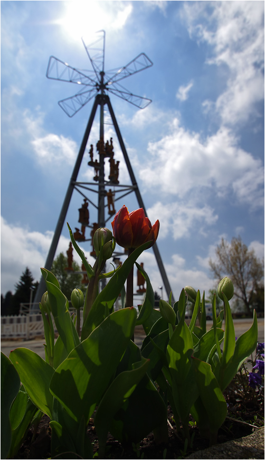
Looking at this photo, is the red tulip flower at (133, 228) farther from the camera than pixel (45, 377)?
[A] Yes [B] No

[A] Yes

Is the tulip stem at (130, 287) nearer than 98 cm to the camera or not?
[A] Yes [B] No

[A] Yes

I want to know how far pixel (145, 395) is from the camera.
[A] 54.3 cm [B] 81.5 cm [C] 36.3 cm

[C] 36.3 cm

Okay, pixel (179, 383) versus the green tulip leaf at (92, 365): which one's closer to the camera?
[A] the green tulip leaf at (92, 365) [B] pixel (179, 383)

[A] the green tulip leaf at (92, 365)

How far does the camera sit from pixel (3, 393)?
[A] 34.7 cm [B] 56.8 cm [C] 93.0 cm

[A] 34.7 cm

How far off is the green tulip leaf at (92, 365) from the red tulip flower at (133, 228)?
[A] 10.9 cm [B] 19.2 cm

[B] 19.2 cm

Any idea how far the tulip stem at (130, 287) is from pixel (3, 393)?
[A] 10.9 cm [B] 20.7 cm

[B] 20.7 cm

